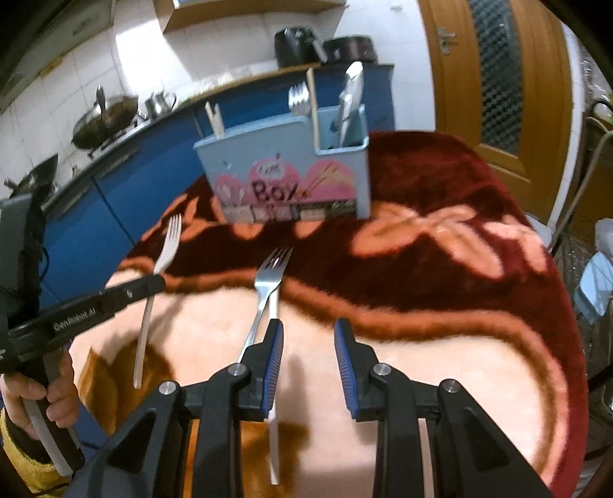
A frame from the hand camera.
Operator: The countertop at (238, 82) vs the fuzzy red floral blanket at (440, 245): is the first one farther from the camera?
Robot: yep
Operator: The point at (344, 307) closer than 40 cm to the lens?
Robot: yep
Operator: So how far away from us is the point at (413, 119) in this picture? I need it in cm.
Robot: 120.3 cm
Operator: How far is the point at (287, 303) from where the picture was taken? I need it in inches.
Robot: 7.1 in
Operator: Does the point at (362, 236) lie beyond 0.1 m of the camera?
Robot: yep
